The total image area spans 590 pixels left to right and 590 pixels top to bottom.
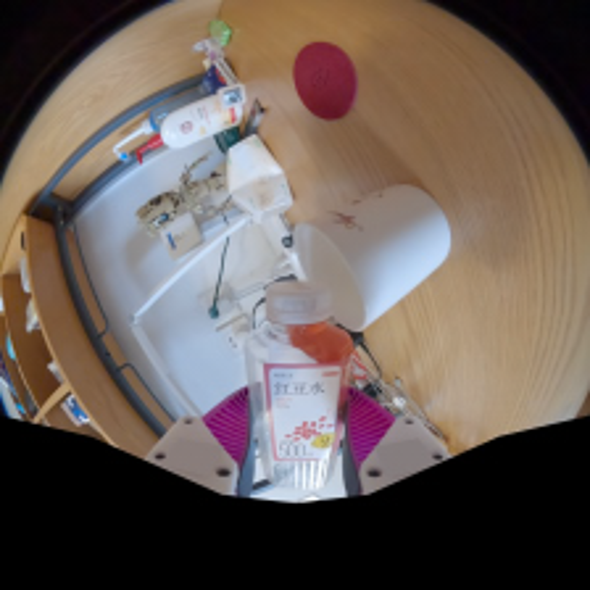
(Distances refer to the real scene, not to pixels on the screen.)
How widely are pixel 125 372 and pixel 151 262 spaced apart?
0.27 meters

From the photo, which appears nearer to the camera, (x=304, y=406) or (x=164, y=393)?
(x=304, y=406)

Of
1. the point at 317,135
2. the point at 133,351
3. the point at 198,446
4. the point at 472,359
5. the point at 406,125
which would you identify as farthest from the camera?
the point at 133,351

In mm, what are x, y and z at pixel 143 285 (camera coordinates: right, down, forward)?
(-371, -20, 473)

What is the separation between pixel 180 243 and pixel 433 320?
1.561ft

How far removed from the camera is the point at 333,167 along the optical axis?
210mm

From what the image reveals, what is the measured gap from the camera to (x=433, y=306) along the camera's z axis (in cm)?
18.5

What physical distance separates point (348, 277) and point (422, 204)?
7.7 cm

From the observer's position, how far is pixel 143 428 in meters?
0.35

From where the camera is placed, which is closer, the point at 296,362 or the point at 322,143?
the point at 296,362

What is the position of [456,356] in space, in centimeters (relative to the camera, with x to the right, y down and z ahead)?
(15.7, 6.1, 17.7)

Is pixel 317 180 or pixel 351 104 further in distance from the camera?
pixel 317 180

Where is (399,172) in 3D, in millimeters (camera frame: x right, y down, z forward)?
(77, -91, 142)

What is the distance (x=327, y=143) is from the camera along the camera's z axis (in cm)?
19.3

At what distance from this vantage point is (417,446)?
0.233 ft

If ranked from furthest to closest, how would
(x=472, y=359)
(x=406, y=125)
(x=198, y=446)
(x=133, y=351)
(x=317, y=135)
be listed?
(x=133, y=351)
(x=317, y=135)
(x=472, y=359)
(x=406, y=125)
(x=198, y=446)

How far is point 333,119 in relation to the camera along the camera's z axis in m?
0.16

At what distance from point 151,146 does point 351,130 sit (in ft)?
1.05

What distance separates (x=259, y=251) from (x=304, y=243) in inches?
16.12

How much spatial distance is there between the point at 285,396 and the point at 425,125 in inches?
6.94

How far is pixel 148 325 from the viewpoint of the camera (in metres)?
0.48

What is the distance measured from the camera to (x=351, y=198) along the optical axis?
21.7cm

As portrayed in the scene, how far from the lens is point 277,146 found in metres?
0.28
